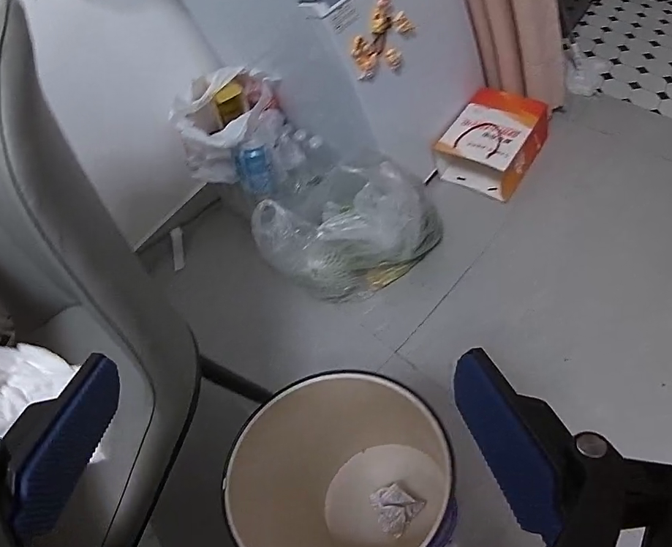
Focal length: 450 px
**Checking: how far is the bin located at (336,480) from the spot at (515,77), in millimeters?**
1026 millimeters.

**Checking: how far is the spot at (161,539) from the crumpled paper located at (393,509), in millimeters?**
582 millimeters.

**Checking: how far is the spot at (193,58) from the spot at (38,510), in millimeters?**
1278 millimeters.

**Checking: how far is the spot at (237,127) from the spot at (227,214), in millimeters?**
435 millimeters.

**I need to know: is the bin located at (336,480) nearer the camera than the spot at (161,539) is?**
Yep.

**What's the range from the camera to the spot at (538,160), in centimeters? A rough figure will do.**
105 centimeters.

